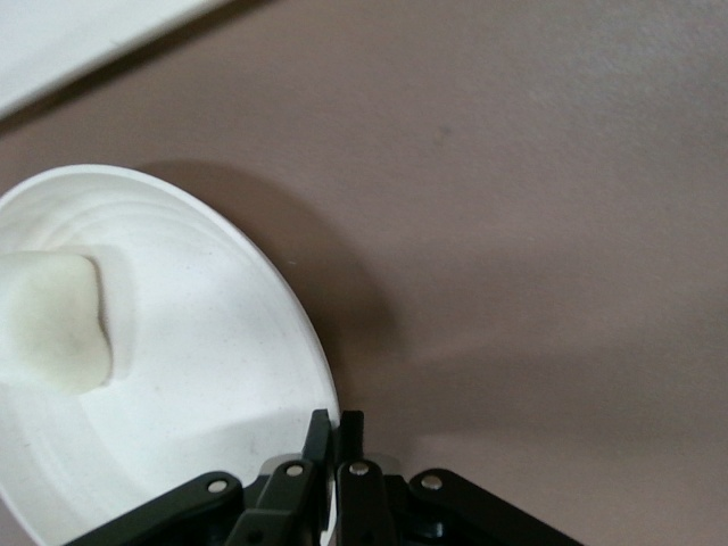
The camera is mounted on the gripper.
[INFO] Euclidean distance the bun seen at [51, 324] to the plate seen at [217, 375] (cm): 7.6
[INFO] Euclidean distance pixel [176, 159] to pixel [382, 229] (cm): 9.0
[INFO] Euclidean distance pixel [569, 496] to pixel [563, 115] (cm): 13.3
[INFO] Euclidean distance pixel [57, 104] to pixel [477, 390] (cm): 21.1
[INFO] closer to camera (the plate seen at [217, 375] vs pixel [477, 390]): pixel [477, 390]
[INFO] shallower of the bun seen at [51, 324] and pixel [645, 39]: pixel [645, 39]
